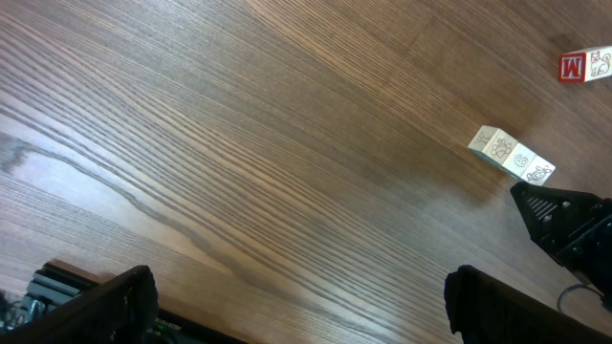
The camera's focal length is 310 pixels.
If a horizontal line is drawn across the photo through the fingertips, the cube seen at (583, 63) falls above it.
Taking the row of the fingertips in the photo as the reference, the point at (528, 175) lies above it.
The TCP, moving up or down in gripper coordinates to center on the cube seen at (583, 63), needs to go 3.4 cm up.
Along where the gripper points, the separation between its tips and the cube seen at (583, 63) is 26.7 cm.
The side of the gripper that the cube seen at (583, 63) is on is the right.
